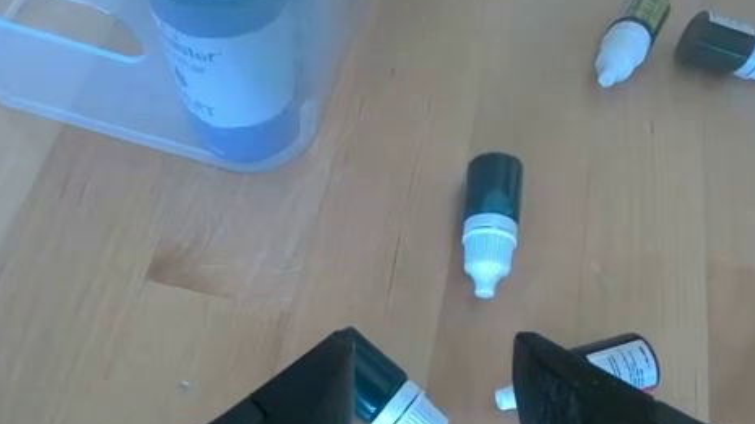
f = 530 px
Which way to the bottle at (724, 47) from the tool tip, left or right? Right.
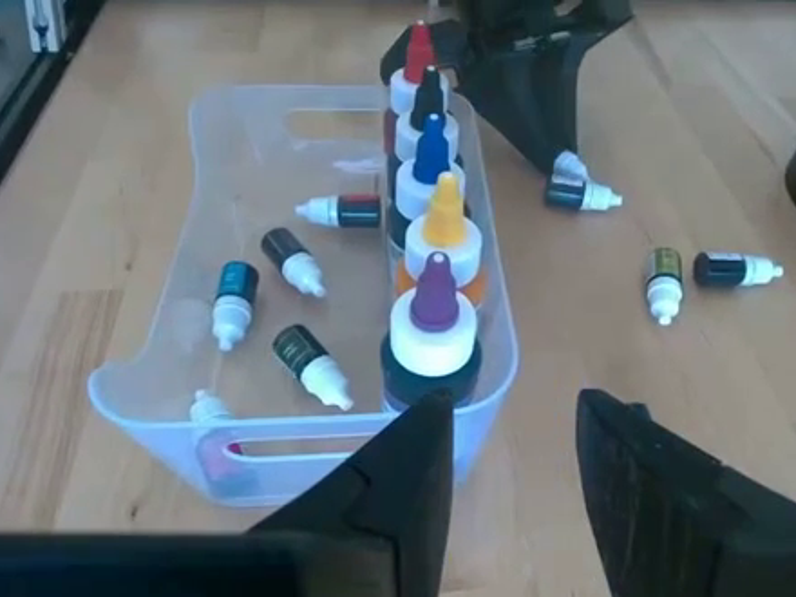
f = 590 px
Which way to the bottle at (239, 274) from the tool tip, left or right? Left.
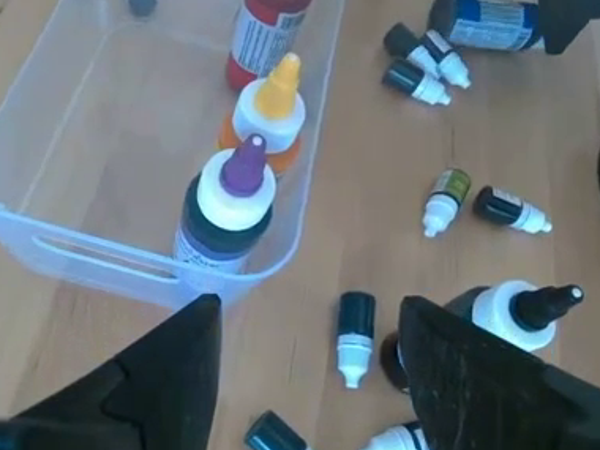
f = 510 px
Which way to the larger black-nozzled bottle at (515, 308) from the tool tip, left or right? Right.
